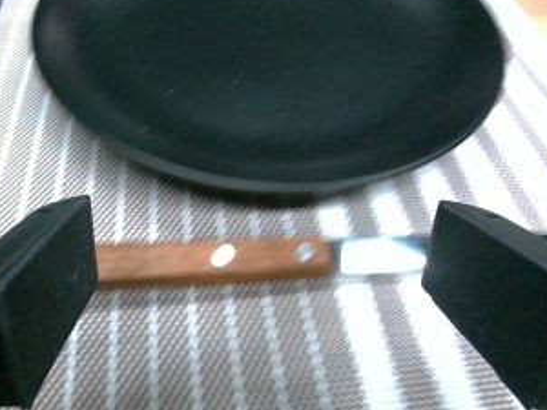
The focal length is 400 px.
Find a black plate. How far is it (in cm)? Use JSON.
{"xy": [263, 90], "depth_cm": 18.1}
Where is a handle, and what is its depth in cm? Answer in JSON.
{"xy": [203, 263], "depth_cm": 13.0}
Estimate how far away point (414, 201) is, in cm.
15.7
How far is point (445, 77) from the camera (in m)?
0.177
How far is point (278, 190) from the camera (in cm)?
12.9
